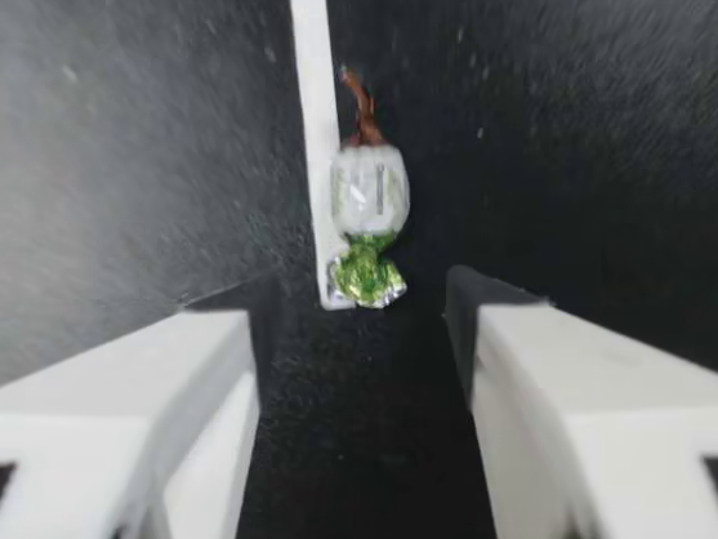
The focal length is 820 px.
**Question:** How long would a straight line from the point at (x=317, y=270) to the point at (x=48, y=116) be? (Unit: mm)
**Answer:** 81 millimetres.

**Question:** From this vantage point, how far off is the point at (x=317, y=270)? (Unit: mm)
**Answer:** 211 millimetres.

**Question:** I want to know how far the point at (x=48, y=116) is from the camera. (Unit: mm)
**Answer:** 215 millimetres.

